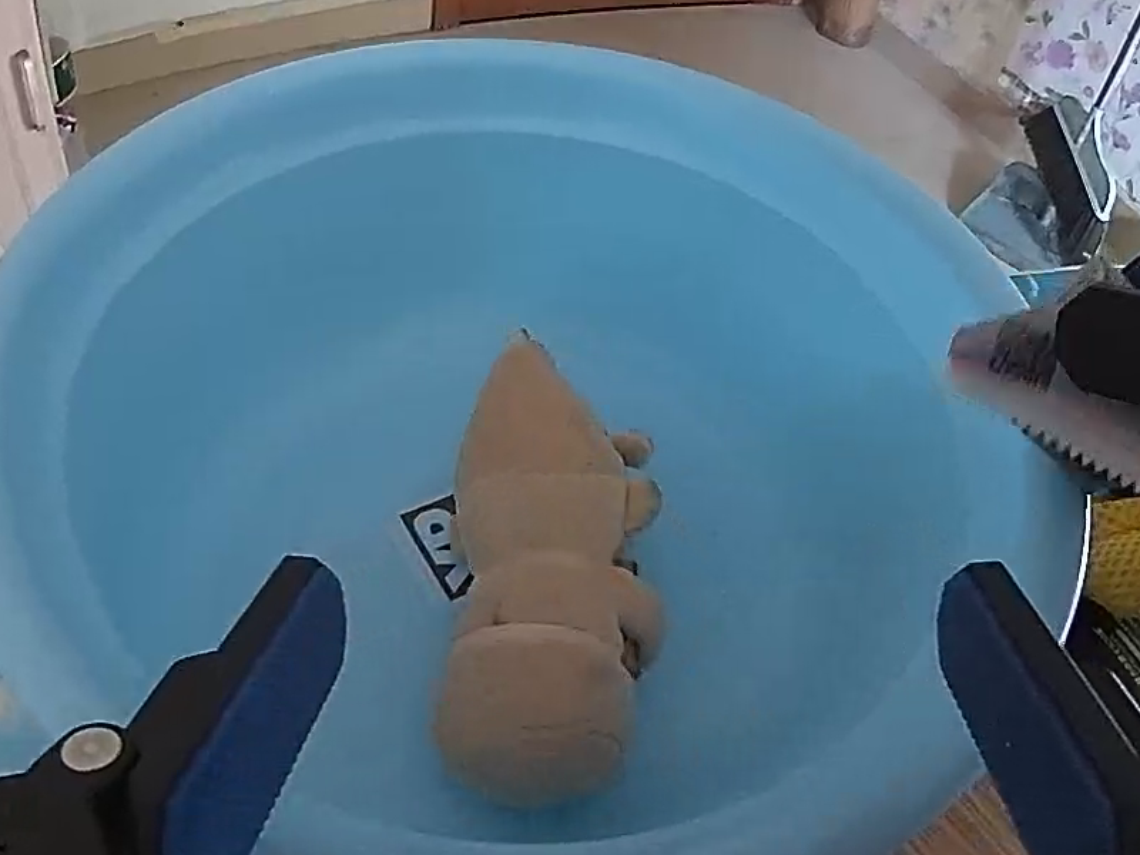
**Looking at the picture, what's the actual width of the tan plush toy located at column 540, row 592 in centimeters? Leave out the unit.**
3.9

